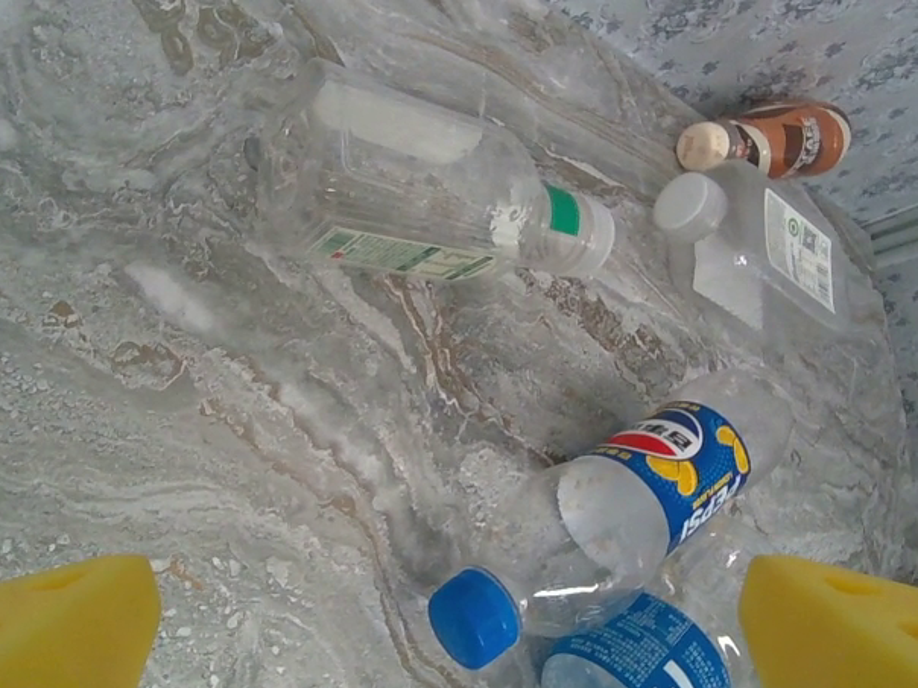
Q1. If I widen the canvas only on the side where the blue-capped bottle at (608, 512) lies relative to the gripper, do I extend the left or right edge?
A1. right

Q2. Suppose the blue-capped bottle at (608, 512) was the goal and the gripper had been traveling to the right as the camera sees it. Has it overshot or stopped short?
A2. stopped short

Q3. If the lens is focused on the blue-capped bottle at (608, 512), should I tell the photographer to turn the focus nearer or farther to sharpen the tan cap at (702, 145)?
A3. farther

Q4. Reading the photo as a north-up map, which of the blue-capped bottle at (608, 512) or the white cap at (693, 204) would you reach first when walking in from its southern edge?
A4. the blue-capped bottle

